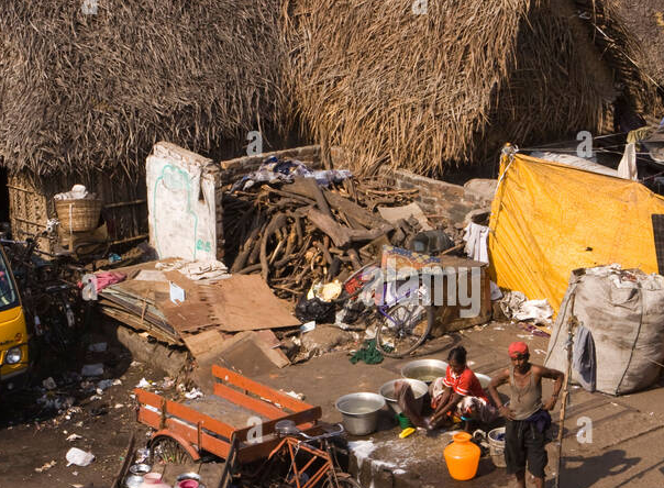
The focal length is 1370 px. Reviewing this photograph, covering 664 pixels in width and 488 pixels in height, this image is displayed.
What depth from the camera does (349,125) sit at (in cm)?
1931

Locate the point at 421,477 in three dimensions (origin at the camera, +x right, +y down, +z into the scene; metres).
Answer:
(0.85, 2.23, 12.94)

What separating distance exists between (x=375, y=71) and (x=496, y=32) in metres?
2.01

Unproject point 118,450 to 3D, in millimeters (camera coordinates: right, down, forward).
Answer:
(-2275, 2198, 14647)

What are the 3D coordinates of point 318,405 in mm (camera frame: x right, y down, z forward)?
(-147, 1711, 14511)

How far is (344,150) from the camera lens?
19.5 metres

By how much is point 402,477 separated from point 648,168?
7827 mm

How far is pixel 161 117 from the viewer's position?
18.7 m

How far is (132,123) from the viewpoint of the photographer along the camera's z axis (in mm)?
18458

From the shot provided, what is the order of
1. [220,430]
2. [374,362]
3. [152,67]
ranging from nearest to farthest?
[220,430]
[374,362]
[152,67]

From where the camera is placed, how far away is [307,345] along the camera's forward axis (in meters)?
16.3

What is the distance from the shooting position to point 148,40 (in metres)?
19.3

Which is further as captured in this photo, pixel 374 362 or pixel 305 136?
pixel 305 136

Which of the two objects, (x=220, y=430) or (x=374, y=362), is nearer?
(x=220, y=430)

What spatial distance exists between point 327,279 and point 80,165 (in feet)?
11.8

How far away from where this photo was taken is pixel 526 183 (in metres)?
16.9

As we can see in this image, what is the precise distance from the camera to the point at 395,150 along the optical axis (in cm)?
1885

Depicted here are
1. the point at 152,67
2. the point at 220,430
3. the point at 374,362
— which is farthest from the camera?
the point at 152,67

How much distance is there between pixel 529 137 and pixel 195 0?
16.9ft

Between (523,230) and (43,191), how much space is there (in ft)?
20.9

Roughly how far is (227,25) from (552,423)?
9.18 m

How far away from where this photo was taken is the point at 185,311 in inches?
644
